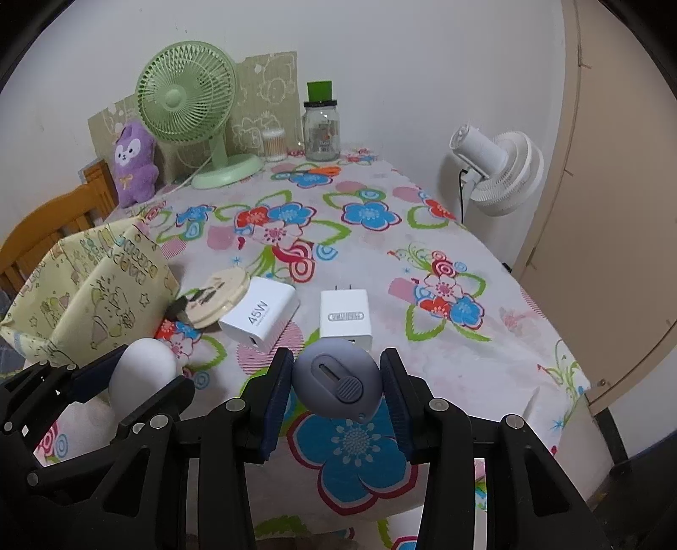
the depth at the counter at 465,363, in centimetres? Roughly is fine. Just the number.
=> 18
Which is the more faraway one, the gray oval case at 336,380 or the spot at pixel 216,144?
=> spot at pixel 216,144
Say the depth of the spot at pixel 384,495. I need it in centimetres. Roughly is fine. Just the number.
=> 12
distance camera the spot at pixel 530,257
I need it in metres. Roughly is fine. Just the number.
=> 1.02
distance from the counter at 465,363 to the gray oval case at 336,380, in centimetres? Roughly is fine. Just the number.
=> 13
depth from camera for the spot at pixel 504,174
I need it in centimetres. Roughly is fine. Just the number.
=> 54
